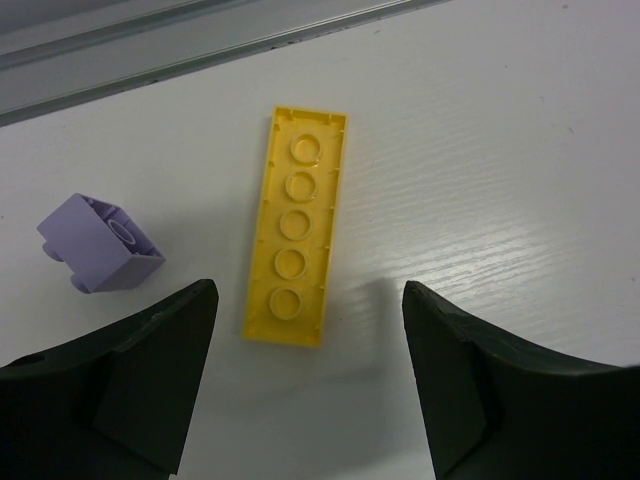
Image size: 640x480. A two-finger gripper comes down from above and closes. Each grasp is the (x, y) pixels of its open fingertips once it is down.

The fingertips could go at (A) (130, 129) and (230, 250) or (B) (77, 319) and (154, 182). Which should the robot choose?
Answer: B

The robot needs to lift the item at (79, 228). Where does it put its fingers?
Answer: [[70, 290], [157, 212]]

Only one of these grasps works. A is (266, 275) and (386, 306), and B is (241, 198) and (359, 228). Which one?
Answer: B

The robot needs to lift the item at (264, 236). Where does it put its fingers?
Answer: [[233, 217], [362, 234]]

